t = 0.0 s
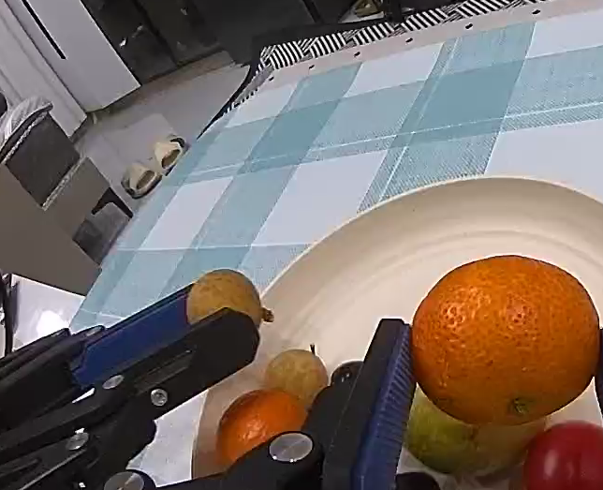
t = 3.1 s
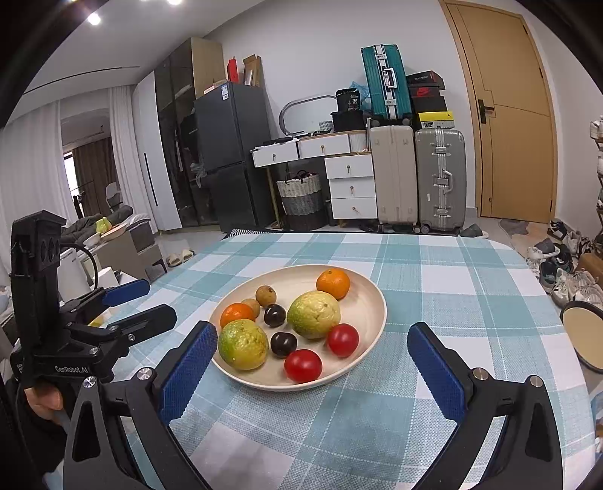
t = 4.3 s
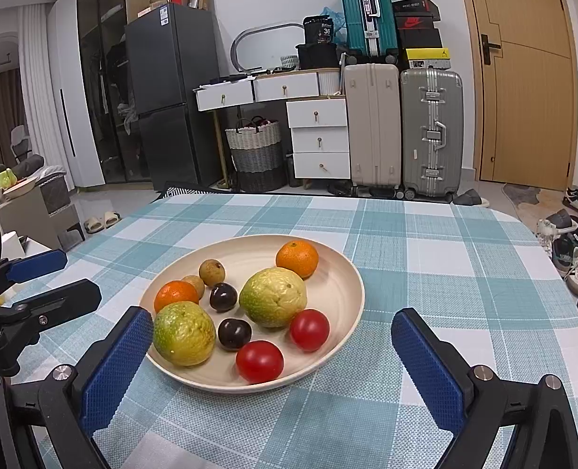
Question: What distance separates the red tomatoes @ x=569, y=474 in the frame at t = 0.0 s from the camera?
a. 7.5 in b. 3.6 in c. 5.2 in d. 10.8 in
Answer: c

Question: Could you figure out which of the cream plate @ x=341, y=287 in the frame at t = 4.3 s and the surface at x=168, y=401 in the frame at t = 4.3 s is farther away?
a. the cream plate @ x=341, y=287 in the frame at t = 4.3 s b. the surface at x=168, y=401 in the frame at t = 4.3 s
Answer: a

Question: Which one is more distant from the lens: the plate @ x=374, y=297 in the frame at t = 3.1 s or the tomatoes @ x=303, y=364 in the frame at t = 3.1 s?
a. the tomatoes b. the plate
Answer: b

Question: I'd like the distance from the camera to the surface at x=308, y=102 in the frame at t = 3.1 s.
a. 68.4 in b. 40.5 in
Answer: a

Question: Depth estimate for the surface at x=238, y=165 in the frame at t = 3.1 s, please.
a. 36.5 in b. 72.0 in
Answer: b

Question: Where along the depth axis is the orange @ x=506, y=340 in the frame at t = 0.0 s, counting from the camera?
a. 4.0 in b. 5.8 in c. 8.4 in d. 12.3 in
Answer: a

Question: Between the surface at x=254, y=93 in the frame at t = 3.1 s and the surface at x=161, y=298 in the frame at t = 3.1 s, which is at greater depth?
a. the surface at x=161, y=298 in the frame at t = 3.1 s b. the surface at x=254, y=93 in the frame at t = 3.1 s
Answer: b

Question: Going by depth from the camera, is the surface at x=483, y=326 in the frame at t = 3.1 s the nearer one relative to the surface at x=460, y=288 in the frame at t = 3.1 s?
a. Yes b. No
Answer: a

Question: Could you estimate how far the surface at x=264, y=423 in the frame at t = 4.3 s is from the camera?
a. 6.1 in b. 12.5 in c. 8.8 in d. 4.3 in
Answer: a

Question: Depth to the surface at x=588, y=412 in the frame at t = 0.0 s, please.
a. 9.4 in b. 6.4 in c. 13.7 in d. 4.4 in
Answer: b

